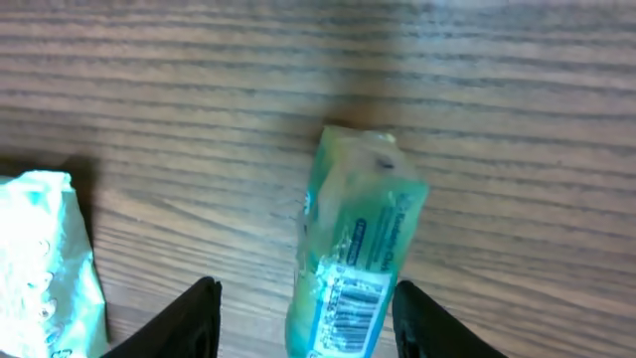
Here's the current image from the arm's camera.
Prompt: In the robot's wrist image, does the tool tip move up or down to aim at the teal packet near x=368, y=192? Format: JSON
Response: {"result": "up"}

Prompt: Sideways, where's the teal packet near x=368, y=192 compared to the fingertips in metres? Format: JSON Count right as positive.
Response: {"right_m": 0.013}

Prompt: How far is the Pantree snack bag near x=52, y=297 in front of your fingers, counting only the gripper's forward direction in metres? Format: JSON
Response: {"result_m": 0.037}

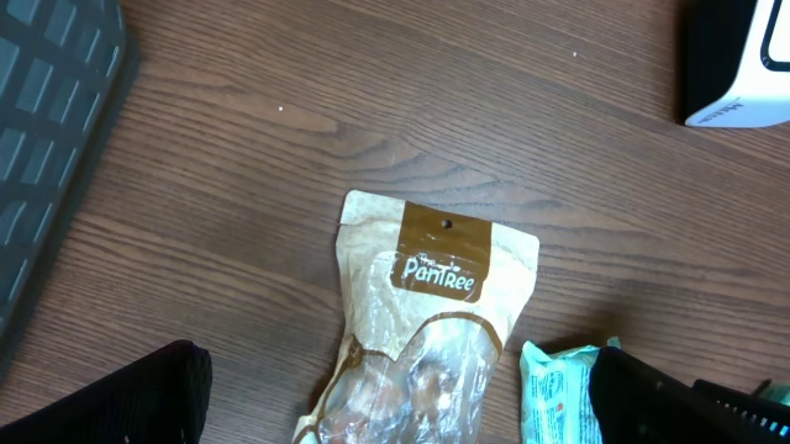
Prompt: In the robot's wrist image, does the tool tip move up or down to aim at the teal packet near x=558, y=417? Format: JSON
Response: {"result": "down"}

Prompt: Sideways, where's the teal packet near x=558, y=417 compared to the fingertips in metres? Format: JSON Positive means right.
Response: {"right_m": 0.118}

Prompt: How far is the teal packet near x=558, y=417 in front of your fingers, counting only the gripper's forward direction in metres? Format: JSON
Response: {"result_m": 0.126}

